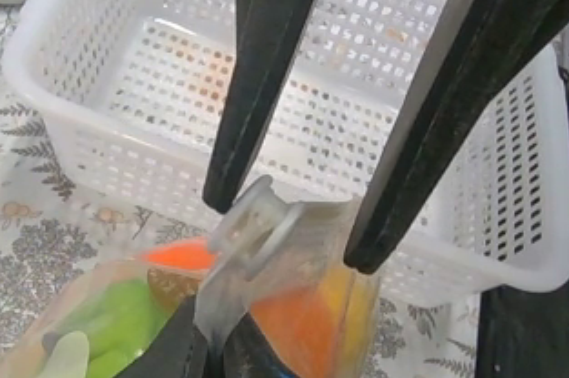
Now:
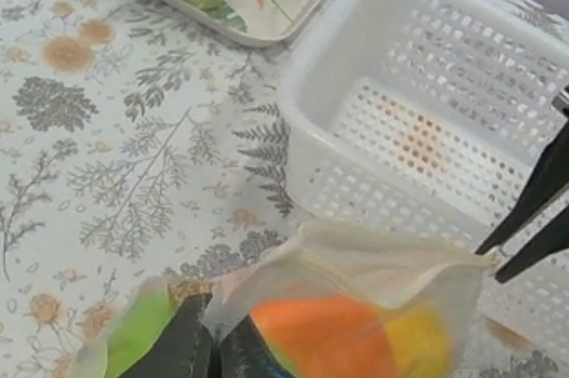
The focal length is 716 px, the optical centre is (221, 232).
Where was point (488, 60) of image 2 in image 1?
out of view
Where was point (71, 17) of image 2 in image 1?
out of view
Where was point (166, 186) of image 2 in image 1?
out of view
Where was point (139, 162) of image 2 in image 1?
out of view
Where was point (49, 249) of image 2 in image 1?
out of view
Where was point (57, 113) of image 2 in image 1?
out of view
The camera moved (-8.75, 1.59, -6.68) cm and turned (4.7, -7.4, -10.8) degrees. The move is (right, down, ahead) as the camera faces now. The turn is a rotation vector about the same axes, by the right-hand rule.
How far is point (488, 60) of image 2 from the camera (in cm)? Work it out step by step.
Same point in image 1: out of view, so can't triangulate
Estimated depth ≈ 62.3 cm
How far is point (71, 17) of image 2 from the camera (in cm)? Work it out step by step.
Same point in image 1: out of view, so can't triangulate
Estimated depth ≈ 61.2 cm
